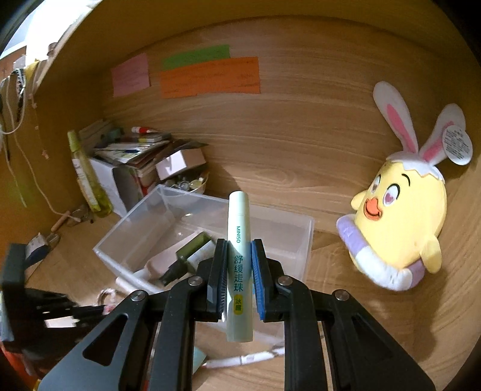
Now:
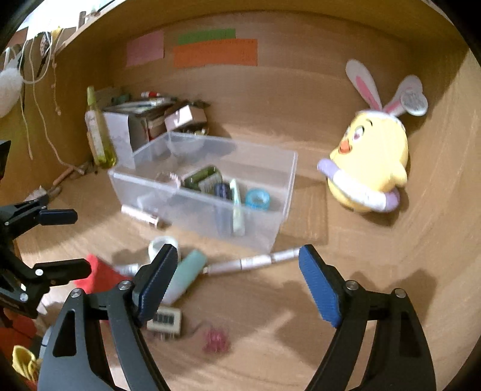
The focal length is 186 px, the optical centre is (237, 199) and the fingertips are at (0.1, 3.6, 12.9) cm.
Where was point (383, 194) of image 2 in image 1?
[410, 272]
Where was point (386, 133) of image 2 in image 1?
[425, 196]
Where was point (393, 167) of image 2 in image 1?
[428, 242]
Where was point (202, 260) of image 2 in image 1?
[200, 356]
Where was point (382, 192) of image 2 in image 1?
[409, 269]
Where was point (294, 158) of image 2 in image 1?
[310, 225]
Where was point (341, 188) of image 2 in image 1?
[365, 268]
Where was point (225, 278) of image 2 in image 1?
[225, 370]
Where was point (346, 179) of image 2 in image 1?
[372, 260]
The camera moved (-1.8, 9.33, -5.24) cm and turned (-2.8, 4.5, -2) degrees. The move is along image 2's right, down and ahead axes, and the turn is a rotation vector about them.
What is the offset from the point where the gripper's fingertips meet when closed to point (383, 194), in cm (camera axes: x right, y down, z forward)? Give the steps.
Same point in image 1: (410, 272)
Lens distortion: too large to triangulate
Estimated depth ≈ 20.7 cm
Right of the camera ≈ 21.0 cm
Down from the camera ≈ -0.8 cm
Offset = (right, down, depth) − fingertips = (21.0, -0.8, 20.7) − (0.1, 3.6, 12.9) = (20.9, -4.4, 7.8) cm
Between the fingers? no
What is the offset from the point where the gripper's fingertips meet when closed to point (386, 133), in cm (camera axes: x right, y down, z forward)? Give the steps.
Same point in image 1: (425, 196)
Lens distortion: too large to triangulate
Estimated depth ≈ 19.2 cm
Right of the camera ≈ 21.7 cm
Down from the camera ≈ -9.6 cm
Offset = (right, down, depth) − fingertips = (21.7, -9.6, 19.2) − (0.1, 3.6, 12.9) = (21.6, -13.2, 6.3) cm
Between the fingers? no
